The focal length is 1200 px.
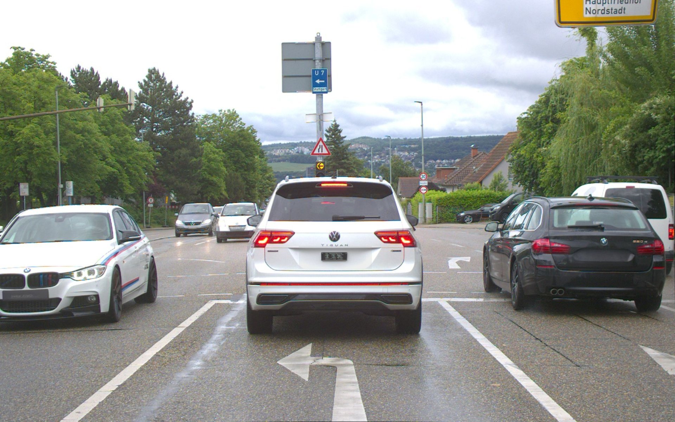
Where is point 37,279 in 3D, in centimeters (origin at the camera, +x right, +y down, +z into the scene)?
(-357, 86, 1445)

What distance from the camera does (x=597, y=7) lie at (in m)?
21.8

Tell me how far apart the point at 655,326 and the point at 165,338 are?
5.57m

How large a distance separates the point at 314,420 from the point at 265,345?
4.05m

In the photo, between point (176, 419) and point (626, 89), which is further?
point (626, 89)

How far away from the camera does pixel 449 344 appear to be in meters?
12.2

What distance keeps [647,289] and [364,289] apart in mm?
4066

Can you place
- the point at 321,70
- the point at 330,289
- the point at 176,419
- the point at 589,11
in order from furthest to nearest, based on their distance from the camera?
the point at 321,70, the point at 589,11, the point at 330,289, the point at 176,419

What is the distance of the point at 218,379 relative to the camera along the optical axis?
31.7 ft

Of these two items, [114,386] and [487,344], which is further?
[487,344]

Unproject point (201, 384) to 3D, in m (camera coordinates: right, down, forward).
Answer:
(-1.06, 1.39, 9.50)

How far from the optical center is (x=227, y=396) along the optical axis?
8.77 meters

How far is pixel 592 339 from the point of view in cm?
1245

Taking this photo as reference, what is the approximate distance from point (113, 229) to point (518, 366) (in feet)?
25.1

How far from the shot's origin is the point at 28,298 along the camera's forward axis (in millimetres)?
14141

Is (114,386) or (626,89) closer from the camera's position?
(114,386)

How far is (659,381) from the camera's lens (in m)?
9.62

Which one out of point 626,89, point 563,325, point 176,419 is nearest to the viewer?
point 176,419

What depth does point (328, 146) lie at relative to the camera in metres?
48.2

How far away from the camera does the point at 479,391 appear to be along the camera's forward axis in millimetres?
9121

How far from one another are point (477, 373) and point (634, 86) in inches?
1419

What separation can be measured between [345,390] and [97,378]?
2.17 metres

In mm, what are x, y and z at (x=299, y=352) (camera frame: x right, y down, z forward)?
(-335, 1364, 11312)
